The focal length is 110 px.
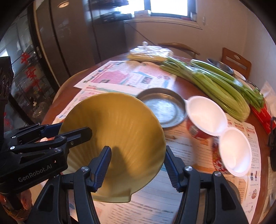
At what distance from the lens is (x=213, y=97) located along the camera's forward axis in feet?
0.897

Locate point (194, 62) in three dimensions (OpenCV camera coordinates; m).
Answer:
(0.292, -0.290, 0.415)

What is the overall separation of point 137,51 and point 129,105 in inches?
16.83

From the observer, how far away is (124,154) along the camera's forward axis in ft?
0.442

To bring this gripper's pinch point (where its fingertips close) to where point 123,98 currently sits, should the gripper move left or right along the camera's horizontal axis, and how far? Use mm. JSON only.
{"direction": "left", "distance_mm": 19}

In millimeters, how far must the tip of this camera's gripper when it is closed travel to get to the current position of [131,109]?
52

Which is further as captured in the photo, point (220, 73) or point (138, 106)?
point (220, 73)

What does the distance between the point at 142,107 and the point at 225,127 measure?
184 mm

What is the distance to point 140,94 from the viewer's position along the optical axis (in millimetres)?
283

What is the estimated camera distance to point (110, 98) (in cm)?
14.2

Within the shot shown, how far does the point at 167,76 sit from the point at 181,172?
15.08 inches

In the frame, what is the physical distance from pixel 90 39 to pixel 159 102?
0.808 meters

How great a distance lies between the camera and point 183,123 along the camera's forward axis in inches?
9.21

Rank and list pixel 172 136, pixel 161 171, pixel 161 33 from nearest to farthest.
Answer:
1. pixel 161 171
2. pixel 172 136
3. pixel 161 33

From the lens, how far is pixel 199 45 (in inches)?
32.57

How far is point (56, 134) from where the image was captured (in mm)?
131

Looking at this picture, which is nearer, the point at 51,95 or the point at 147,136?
the point at 147,136

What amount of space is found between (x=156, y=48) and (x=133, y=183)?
0.582m

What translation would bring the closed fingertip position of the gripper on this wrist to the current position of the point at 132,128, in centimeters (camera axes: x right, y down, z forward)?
(-0.6, -2.5, 1.0)

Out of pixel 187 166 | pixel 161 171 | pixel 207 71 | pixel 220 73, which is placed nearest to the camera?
pixel 187 166

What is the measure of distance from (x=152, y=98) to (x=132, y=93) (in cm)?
6.5

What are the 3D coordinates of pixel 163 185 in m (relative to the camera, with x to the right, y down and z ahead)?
(0.047, 0.115, 0.157)

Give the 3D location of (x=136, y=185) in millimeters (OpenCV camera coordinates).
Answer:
(0, 71, 99)

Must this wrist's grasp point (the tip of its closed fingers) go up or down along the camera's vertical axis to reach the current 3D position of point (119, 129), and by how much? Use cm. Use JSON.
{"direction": "up", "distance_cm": 2.3}

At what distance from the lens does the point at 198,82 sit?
30.4 cm

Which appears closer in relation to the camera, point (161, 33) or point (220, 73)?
point (220, 73)

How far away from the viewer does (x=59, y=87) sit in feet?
4.261
